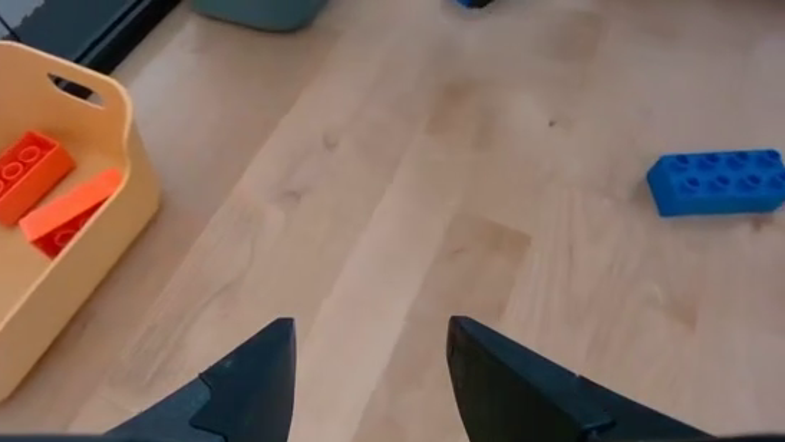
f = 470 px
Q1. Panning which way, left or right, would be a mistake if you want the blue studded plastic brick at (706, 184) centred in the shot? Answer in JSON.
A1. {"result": "left"}

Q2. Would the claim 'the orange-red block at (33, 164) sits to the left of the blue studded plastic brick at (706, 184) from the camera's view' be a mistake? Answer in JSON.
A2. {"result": "no"}

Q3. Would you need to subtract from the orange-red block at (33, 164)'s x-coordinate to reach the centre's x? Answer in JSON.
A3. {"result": "no"}

